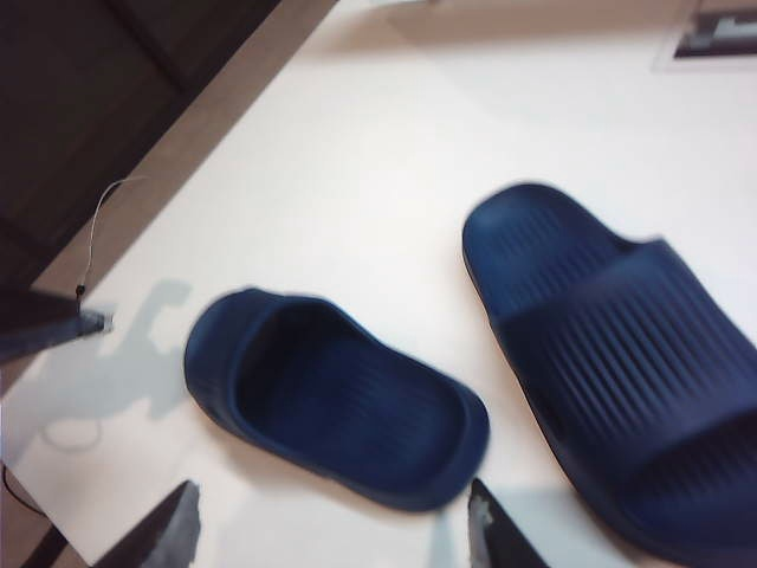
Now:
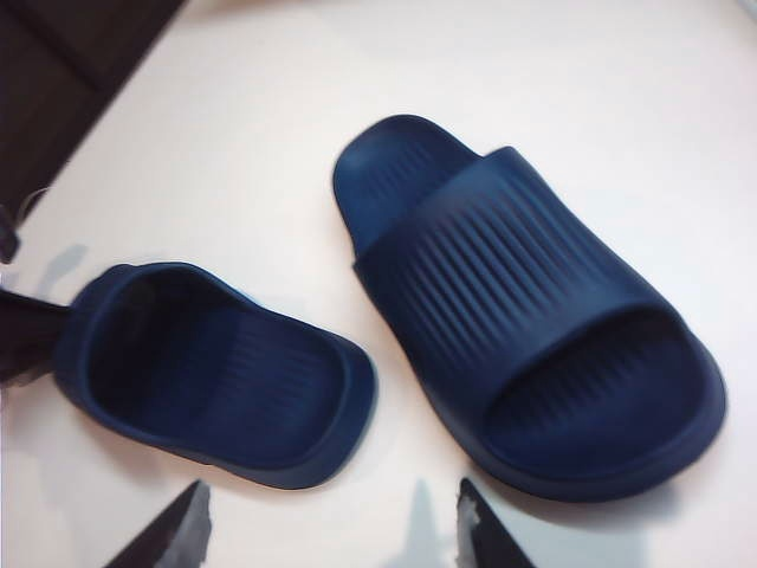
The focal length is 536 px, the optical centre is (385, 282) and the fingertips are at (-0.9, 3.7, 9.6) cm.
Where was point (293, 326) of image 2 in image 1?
[416, 366]
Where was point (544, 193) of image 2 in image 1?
[698, 289]
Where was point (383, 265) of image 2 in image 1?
[532, 334]
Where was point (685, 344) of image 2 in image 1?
out of view
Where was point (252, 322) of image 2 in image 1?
[374, 356]
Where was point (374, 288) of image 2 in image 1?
[516, 351]
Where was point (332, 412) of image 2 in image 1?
[452, 452]
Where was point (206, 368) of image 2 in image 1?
[328, 391]
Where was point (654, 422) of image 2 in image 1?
out of view
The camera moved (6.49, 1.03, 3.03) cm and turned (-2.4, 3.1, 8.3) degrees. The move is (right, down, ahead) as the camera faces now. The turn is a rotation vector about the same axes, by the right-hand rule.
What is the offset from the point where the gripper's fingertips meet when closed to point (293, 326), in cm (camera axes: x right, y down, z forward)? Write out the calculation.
Same point in image 1: (416, 366)
Lens distortion: small
With the camera's turn undone = (416, 366) rotated by (2.4, -3.1, -8.3) degrees = (397, 340)
Shift in x = 397 - 293 = 104 px
Pixels from centre = 397 - 385 = 12 px
Depth = (focal length · move right - pixels from centre · move ahead) / shift = (536 · 6.49 - 12 · 3.03) / 104 = (3478.64 - 36.36) / 104 = 3442.28 / 104 = 33.1 cm
Right of the camera = (x - centre x) · depth / focal length = (293 - 385) · 33.1 / 536 = -5.7 cm
Down from the camera = (y - centre y) · depth / focal length = (326 - 282) · 33.1 / 536 = 2.7 cm
Offset = (right, down, depth) - fingertips = (-5.7, 2.7, 33.1) - (-0.9, 3.7, 9.6) = (-4.8, -1.0, 23.5) cm
If I closed now, would that point be between the fingertips? no
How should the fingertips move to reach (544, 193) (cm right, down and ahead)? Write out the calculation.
Same point in image 1: (698, 289)
Lens distortion: small
With the camera's turn undone = (698, 289) rotated by (2.4, -3.1, -8.3) degrees = (657, 225)
Shift in x = 657 - 544 = 113 px
Pixels from centre = 657 - 385 = 272 px
Depth = (focal length · move right - pixels from centre · move ahead) / shift = (536 · 6.49 - 272 · 3.03) / 113 = (3478.64 - 824.16) / 113 = 2654.48 / 113 = 23.5 cm
Right of the camera = (x - centre x) · depth / focal length = (544 - 385) · 23.5 / 536 = 7.0 cm
Down from the camera = (y - centre y) · depth / focal length = (193 - 282) · 23.5 / 536 = -3.9 cm
Offset = (right, down, depth) - fingertips = (7.0, -3.9, 23.5) - (-0.9, 3.7, 9.6) = (7.9, -7.6, 13.9) cm
If I closed now, would that point be between the fingertips? no
